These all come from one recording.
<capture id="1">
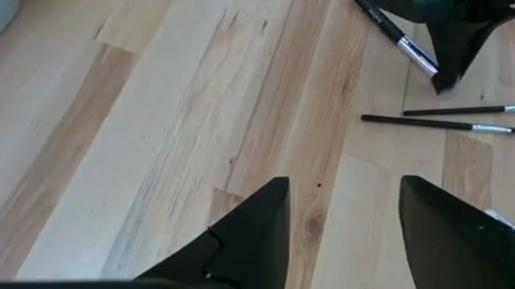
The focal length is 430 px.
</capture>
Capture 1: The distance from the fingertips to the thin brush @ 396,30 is 0.321 m.
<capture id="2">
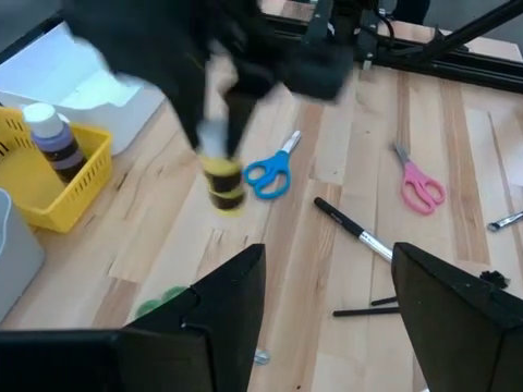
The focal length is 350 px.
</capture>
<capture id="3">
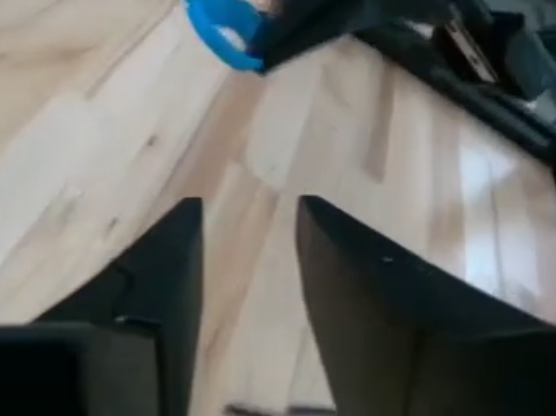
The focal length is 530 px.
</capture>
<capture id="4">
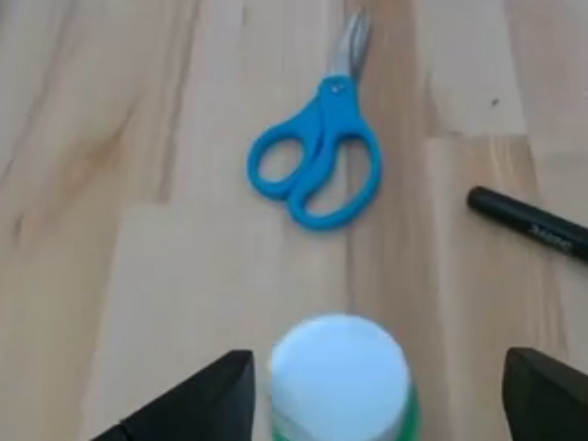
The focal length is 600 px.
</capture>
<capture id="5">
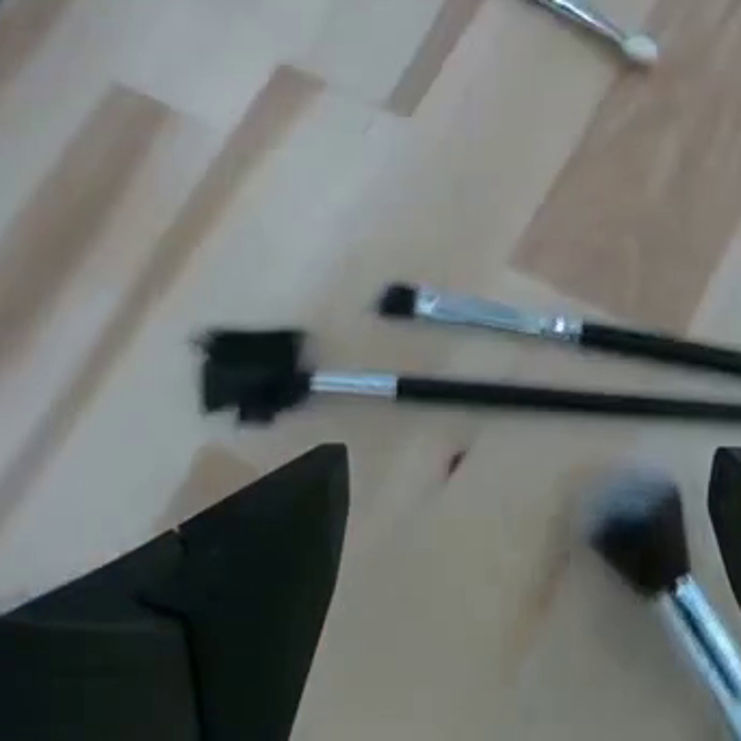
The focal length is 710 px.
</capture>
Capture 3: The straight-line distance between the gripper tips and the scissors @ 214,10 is 0.121 m.
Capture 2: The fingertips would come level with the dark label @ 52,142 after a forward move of 0.240 m.
